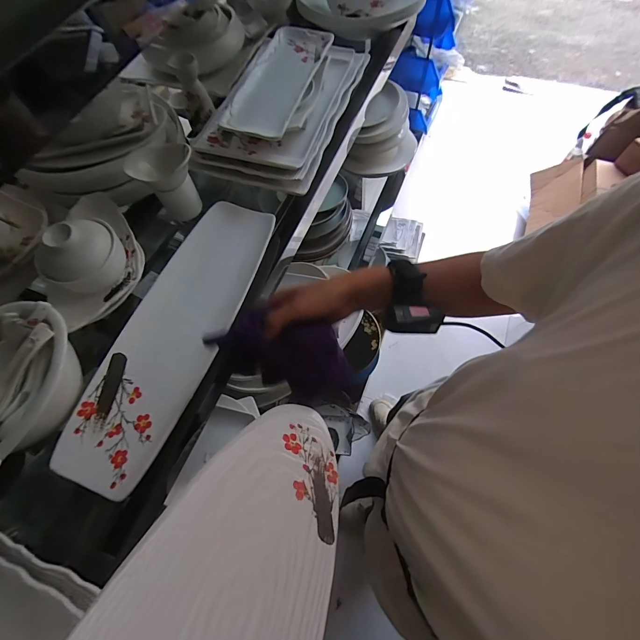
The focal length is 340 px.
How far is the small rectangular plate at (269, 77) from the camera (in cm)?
61.4
